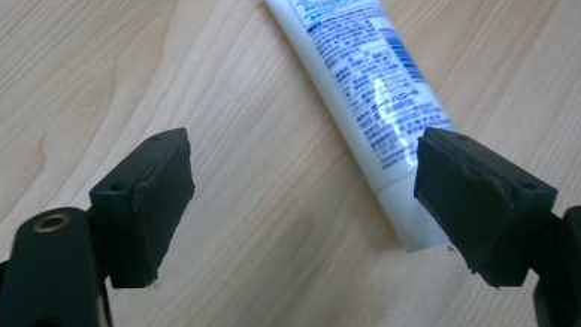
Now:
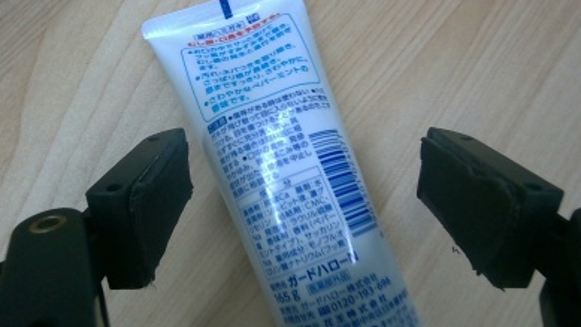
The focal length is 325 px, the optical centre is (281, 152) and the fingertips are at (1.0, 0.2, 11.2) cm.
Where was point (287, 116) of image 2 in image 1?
[363, 19]
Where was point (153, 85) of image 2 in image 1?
[256, 24]
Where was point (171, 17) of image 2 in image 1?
out of view
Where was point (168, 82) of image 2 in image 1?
[268, 20]
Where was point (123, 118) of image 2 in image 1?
[235, 44]
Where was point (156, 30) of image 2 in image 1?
out of view
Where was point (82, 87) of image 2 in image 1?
[207, 24]
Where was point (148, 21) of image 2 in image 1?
out of view
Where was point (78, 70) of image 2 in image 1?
[204, 14]
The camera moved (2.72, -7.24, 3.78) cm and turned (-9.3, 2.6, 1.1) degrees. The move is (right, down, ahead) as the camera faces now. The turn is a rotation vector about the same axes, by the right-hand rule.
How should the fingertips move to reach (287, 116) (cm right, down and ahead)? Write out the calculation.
Match in image 1: (363, 19)
Lens distortion: small
With the camera's turn undone = (363, 19) rotated by (9.3, -2.6, -1.1) degrees = (350, -47)
Parallax in y = -47 − 116 = -163 px
Pixels from centre = -47 − 152 = -199 px
Depth = (focal length × move down − pixels from centre × move ahead) ÷ parallax = (325 × (-7.24) − (-199) × 3.78) ÷ (-163) = (-2353 − (-752.22)) ÷ (-163) = -1600.78 ÷ (-163) = 9.8 cm
Right of the camera = (x − centre x) × depth ÷ focal length = (287 − 281) × 9.8 ÷ 325 = 0.2 cm
Down from the camera = (y − centre y) × depth ÷ focal length = (116 − 152) × 9.8 ÷ 325 = -1.1 cm
From the fingertips = (right, down, depth) − fingertips = (0.2, -1.1, 9.8) − (1.0, 0.2, 11.2) = (-0.8, -1.3, -1.4) cm
Would the fingertips close on that exact spot? maybe
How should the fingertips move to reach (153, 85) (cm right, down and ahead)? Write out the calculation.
Match in image 1: (256, 24)
Lens distortion: small
With the camera's turn undone = (256, 24) rotated by (9.3, -2.6, -1.1) degrees = (235, -42)
Parallax in y = -42 − 85 = -127 px
Pixels from centre = -42 − 152 = -194 px
Depth = (focal length × move down − pixels from centre × move ahead) ÷ parallax = (325 × (-7.24) − (-194) × 3.78) ÷ (-127) = (-2353 − (-733.32)) ÷ (-127) = -1619.68 ÷ (-127) = 12.8 cm
Right of the camera = (x − centre x) × depth ÷ focal length = (153 − 281) × 12.8 ÷ 325 = -5.0 cm
Down from the camera = (y − centre y) × depth ÷ focal length = (85 − 152) × 12.8 ÷ 325 = -2.6 cm
From the fingertips = (right, down, depth) − fingertips = (-5.0, -2.6, 12.8) − (1.0, 0.2, 11.2) = (-6.0, -2.8, 1.6) cm
Would the fingertips close on that exact spot? no
